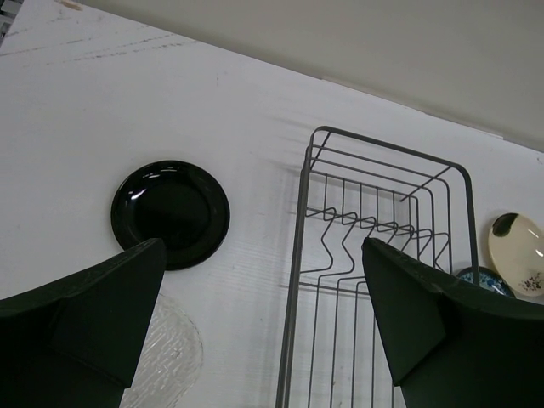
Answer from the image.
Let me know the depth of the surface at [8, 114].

The camera is 42.8 cm from the surface at [8, 114].

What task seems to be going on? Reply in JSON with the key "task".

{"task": "placing plates in a dish rack"}

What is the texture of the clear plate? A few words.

rippled, textured surface

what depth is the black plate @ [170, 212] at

I'd say 44.4 cm.

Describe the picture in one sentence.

A gripper's two dark fingers hover over a white table with a wire dish rack, a black plate, a clear textured plate and two more dishes at the right.

